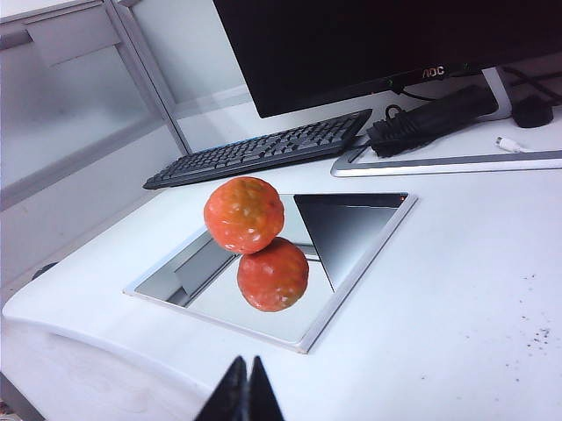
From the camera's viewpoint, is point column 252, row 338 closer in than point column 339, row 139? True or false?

true

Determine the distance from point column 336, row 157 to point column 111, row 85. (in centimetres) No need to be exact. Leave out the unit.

62

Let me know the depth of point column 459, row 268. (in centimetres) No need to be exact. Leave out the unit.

28

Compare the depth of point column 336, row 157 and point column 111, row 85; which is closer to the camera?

point column 336, row 157

